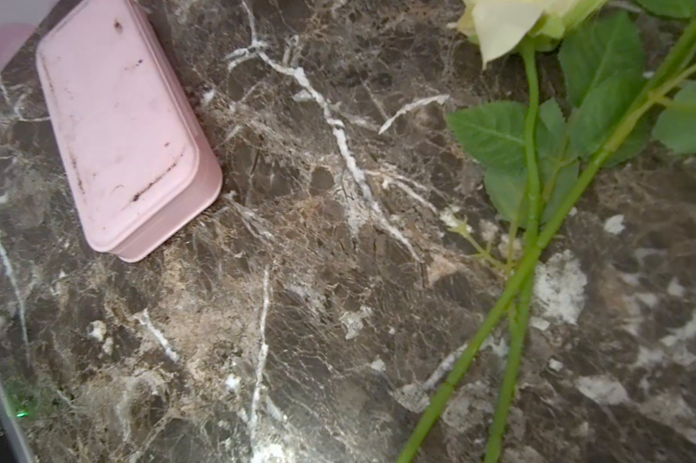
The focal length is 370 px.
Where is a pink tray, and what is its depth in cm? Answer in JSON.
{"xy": [141, 164], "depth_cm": 22.4}
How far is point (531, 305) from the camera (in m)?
0.17
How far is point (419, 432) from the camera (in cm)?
16.7
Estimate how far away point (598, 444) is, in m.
0.15
